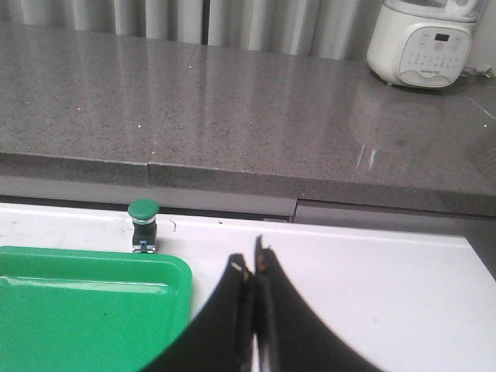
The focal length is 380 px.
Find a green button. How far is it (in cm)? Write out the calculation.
Position in the image: (142, 209)
Opposite edges: (128, 209), (158, 209)
Size in pixels = 158 − 128 = 30 px
Real size ≈ 3.7 cm
Distance from the camera = focal length × real size / size in pixels = 380 × 3.7 / 30 = 46.9 cm
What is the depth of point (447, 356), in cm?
44.6
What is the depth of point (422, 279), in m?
0.543
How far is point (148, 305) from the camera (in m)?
0.455
